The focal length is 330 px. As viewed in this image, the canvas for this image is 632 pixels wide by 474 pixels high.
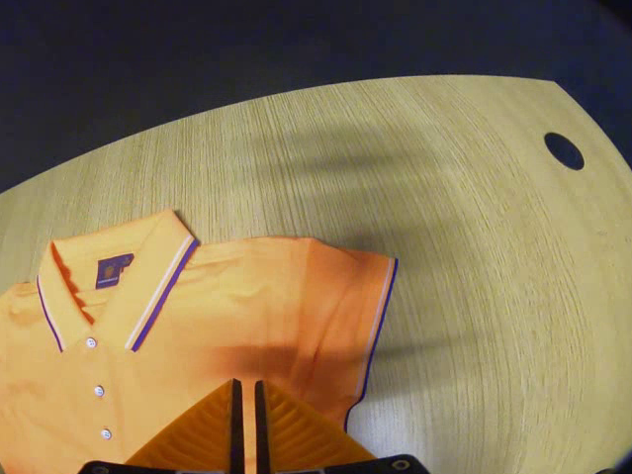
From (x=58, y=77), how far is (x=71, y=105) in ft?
0.147

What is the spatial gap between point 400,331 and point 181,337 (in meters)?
0.151

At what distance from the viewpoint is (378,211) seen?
0.243 m

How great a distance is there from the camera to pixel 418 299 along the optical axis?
0.206 m

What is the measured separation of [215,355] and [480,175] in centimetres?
26.9

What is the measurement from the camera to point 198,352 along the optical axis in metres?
0.195

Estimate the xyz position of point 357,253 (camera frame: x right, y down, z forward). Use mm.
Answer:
(30, 13, 227)

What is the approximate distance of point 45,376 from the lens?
0.578 feet

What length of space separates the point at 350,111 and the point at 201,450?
327mm

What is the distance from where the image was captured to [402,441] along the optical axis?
15.9 centimetres

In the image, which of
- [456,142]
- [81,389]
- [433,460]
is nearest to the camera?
[433,460]

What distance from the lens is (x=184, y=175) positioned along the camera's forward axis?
0.277 m

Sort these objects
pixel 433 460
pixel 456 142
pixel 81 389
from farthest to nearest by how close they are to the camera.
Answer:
pixel 456 142
pixel 81 389
pixel 433 460

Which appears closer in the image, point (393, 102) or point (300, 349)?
point (300, 349)

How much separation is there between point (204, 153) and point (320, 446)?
11.44 inches

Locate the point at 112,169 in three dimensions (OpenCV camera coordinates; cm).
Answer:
(-21.8, -8.9, 29.0)

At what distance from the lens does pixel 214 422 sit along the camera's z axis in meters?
0.094

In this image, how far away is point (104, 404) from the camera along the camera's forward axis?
0.172 metres

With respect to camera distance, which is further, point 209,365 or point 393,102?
point 393,102

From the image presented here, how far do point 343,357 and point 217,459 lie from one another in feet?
0.424

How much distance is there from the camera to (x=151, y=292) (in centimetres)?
20.9

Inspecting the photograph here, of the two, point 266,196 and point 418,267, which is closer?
point 418,267

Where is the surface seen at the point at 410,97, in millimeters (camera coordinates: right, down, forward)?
(112, -170, 308)
